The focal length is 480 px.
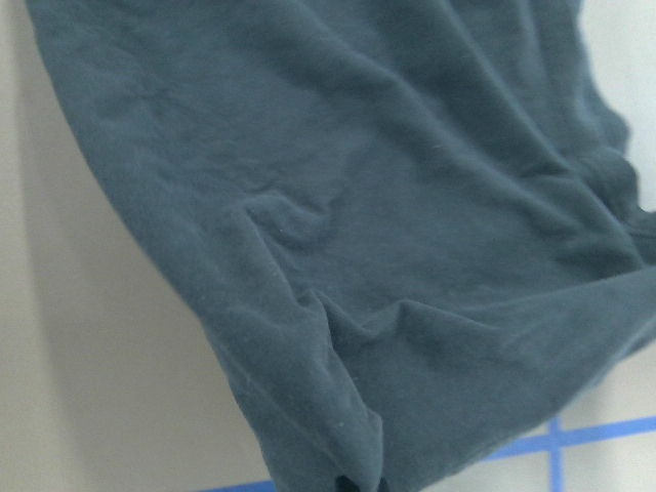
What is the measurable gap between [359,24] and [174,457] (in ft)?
0.865

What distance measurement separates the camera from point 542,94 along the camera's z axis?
0.301 metres

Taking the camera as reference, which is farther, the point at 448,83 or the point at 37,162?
the point at 448,83

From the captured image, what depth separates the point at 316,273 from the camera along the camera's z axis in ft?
0.788

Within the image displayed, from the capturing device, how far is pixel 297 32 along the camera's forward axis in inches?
10.65

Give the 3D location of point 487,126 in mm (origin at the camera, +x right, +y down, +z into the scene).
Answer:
(95, -73, 285)

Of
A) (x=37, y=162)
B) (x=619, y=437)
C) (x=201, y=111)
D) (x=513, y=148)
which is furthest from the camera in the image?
(x=619, y=437)

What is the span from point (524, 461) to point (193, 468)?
0.209m

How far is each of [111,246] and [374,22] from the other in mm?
198

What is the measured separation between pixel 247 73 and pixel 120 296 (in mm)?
140

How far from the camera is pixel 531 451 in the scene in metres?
0.313

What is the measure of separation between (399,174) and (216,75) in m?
0.117

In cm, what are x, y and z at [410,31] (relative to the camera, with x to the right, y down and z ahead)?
(4.9, -13.1, 28.7)

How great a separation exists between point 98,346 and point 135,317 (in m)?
0.022

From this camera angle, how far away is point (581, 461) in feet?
1.074

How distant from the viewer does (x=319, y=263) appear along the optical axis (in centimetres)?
24.3

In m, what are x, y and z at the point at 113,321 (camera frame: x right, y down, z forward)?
(-0.109, 0.037, 0.241)

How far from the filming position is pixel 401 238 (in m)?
0.263

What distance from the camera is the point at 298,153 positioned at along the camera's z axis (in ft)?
0.869

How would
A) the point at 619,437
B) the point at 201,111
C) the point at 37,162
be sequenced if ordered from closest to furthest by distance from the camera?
the point at 37,162 → the point at 201,111 → the point at 619,437

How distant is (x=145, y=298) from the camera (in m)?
0.246

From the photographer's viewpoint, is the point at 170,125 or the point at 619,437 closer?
the point at 170,125

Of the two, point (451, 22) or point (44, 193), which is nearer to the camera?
point (44, 193)
